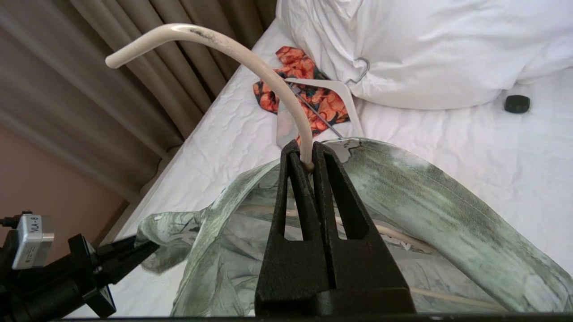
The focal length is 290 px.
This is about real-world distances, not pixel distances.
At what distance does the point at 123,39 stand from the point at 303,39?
2.988 ft

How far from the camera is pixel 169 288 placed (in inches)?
31.73

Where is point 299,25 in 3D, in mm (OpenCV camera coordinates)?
(44, -514, 1082)

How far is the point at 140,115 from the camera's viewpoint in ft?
5.727

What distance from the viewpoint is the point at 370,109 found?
962mm

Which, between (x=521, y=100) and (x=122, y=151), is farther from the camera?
(x=122, y=151)

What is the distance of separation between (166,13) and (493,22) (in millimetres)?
1463

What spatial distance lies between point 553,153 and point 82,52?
1.901 m

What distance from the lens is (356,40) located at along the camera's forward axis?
34.93 inches

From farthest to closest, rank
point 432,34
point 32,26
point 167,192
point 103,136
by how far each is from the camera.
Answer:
point 103,136 > point 32,26 > point 167,192 > point 432,34

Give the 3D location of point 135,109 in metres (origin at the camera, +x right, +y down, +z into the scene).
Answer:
(-0.906, -0.312, 1.710)

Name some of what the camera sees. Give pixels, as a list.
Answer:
- hanger (250, 58)

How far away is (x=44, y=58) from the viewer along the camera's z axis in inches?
50.18

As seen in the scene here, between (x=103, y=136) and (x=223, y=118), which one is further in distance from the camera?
(x=103, y=136)

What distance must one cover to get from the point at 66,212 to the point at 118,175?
1.088 feet

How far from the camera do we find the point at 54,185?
1.527m

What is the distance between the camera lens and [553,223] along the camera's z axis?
2.156ft

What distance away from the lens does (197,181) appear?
0.983 m
